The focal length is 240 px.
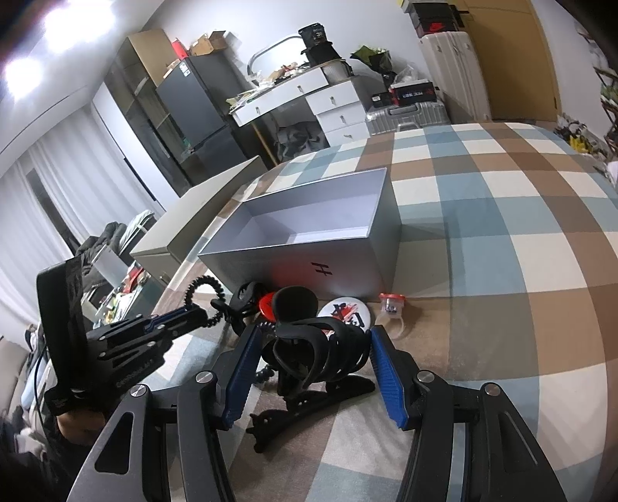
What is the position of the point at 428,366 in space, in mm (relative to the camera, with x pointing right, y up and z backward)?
(70, -61, -128)

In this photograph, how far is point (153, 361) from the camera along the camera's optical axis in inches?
5.25

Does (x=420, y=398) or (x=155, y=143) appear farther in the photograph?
(x=155, y=143)

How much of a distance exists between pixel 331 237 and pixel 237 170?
452mm

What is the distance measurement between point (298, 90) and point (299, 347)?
5.491ft

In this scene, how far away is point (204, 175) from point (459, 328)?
100.15 inches

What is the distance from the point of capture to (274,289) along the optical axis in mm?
207

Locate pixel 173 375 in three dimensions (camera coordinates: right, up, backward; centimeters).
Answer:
(-15.9, -12.0, -21.1)

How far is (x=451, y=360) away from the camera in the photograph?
12.3cm

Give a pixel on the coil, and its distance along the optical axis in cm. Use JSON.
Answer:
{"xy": [203, 297], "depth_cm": 29.1}

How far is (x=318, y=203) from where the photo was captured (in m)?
0.24

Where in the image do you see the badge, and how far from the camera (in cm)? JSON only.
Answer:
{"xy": [346, 313], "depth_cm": 17.5}

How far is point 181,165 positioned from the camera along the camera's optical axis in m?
2.09

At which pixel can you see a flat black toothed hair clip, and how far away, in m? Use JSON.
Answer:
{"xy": [305, 413], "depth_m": 0.130}

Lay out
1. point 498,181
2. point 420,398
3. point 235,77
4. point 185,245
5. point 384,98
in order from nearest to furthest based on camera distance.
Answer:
point 420,398 < point 498,181 < point 185,245 < point 384,98 < point 235,77

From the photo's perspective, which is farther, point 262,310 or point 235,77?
point 235,77

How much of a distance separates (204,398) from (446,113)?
4.717ft

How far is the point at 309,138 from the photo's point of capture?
174.7 cm

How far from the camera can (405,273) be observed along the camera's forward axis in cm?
18.6

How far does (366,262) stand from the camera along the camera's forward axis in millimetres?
154
